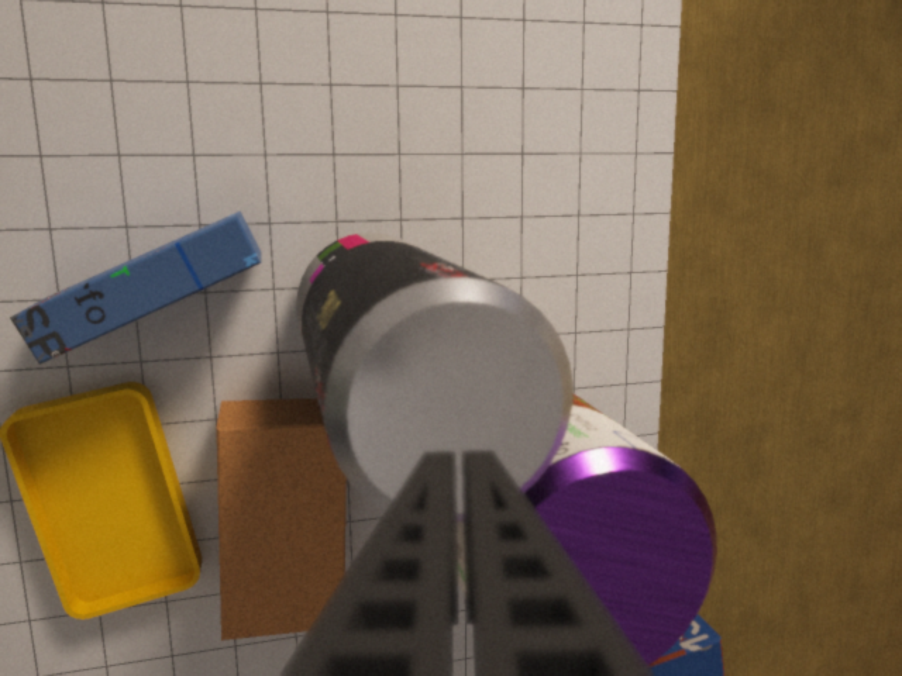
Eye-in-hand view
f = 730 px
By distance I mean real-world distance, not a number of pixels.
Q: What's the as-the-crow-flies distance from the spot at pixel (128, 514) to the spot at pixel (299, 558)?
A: About 67 mm
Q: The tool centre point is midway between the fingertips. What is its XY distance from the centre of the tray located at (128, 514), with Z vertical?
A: About 111 mm
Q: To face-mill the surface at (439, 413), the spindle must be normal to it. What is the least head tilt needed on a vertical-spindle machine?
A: About 0°
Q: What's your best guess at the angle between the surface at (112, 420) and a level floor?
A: About 0°
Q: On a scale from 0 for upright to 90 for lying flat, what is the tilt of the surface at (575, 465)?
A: About 44°
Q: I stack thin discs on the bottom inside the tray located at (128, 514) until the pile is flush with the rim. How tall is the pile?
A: About 8 mm
